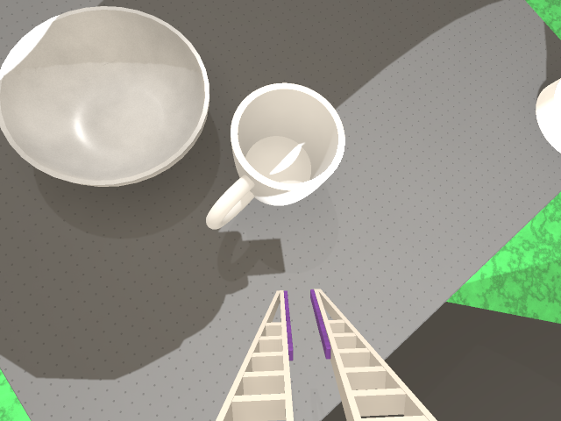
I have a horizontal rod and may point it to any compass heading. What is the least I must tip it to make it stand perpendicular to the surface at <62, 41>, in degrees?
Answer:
24°
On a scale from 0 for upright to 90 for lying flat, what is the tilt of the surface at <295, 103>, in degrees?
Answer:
1°
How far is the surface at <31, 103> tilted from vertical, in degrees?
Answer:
37°
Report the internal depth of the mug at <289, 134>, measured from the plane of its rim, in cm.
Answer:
6 cm
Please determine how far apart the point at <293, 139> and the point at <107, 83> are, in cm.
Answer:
16 cm
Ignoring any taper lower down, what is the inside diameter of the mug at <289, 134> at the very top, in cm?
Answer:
6 cm
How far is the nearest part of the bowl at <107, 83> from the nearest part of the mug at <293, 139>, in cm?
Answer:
2 cm
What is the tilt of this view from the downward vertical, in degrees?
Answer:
13°
